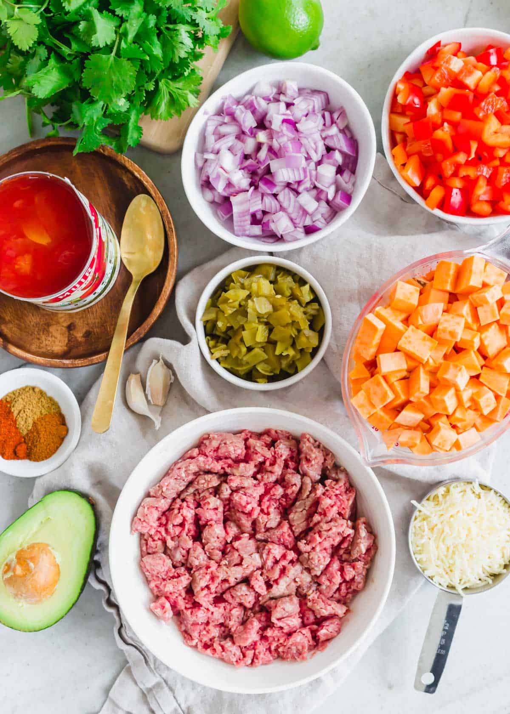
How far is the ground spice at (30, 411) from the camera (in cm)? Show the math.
Edges: (16, 426), (56, 402)
Real size ≈ 3.3 cm
Apparent size = √((56 − 16)² + (426 − 402)²) = 47 px
Focal length ≈ 1180 px
Depth = focal length × real size ÷ apparent size = 1180 × 3.3 ÷ 47 = 82.9 cm
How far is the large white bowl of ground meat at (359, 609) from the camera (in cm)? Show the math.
Edges: (108, 550), (396, 550)
Real size ≈ 18.5 cm
Apparent size = 396 − 108 = 288 px
Depth = focal length × real size ÷ apparent size = 1180 × 18.5 ÷ 288 = 75.8 cm
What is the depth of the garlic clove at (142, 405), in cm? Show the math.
Edges: (128, 377), (159, 428)
Real size ≈ 4.1 cm
Apparent size = √((159 − 128)² + (428 − 377)²) = 60 px
Depth = focal length × real size ÷ apparent size = 1180 × 4.1 ÷ 60 = 80.6 cm
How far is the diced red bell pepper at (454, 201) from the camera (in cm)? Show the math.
Edges: (455, 187), (455, 215)
Real size ≈ 1.9 cm
Apparent size = 215 − 187 = 28 px
Depth = focal length × real size ÷ apparent size = 1180 × 1.9 ÷ 28 = 80.1 cm
